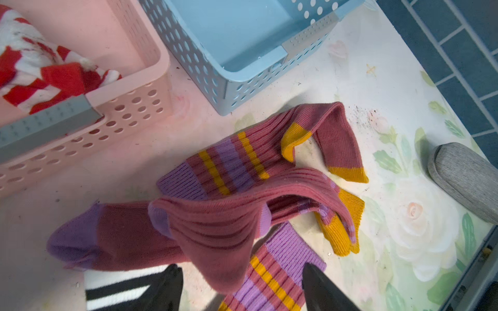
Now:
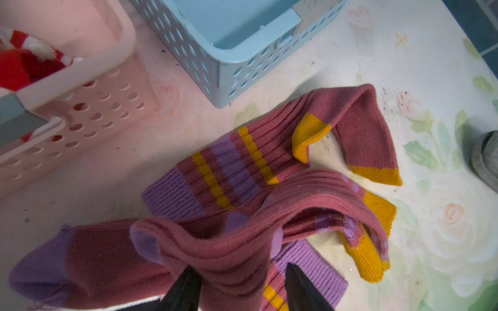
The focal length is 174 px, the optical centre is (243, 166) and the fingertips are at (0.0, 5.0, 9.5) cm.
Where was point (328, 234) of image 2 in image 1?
[310, 222]
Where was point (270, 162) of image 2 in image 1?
[263, 161]
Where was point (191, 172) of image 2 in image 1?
[198, 166]
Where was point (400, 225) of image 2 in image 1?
[370, 218]
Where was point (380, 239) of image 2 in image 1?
[348, 224]
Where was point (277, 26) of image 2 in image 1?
[270, 57]
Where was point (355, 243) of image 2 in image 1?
[327, 221]
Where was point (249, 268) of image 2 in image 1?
[239, 225]
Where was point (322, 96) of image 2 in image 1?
[305, 109]
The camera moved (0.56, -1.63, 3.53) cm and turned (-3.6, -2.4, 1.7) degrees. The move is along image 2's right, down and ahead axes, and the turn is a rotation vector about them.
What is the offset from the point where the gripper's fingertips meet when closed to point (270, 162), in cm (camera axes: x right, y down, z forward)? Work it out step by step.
Match in image 1: (263, 161)
Lens distortion: small
With the camera's turn undone = (263, 161) rotated by (3.6, 2.4, -1.7) degrees = (270, 149)
Disparity in y = 149 − 162 = -13 px
Pixels from centre = 149 − 166 = -17 px
Depth = (focal length × move down − pixels from centre × move ahead) / disparity = (174 × (-1.63) − (-17) × 3.53) / (-13) = (-283.62 − (-60.01)) / (-13) = -223.61 / (-13) = 17.2 cm
Right of the camera = (x − centre x) × depth / focal length = (270 − 243) × 17.2 / 174 = 2.7 cm
Down from the camera = (y − centre y) × depth / focal length = (162 − 166) × 17.2 / 174 = -0.4 cm
Offset = (right, down, depth) − fingertips = (2.7, -0.4, 17.2) − (0.0, 5.0, 9.5) = (2.7, -5.4, 7.7) cm
Is that point where the fingertips would close? no
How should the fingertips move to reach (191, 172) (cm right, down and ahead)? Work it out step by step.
Match in image 1: (198, 166)
Lens distortion: small
With the camera's turn undone = (198, 166) rotated by (3.6, 2.4, -1.7) degrees = (205, 156)
Disparity in y = 156 − 172 = -16 px
Pixels from centre = 156 − 166 = -10 px
Depth = (focal length × move down − pixels from centre × move ahead) / disparity = (174 × (-1.63) − (-10) × 3.53) / (-16) = (-283.62 − (-35.3)) / (-16) = -248.32 / (-16) = 15.5 cm
Right of the camera = (x − centre x) × depth / focal length = (191 − 243) × 15.5 / 174 = -4.6 cm
Down from the camera = (y − centre y) × depth / focal length = (172 − 166) × 15.5 / 174 = 0.5 cm
Offset = (right, down, depth) − fingertips = (-4.6, 0.5, 15.5) − (0.0, 5.0, 9.5) = (-4.6, -4.5, 6.0) cm
Is that point where the fingertips would close? no
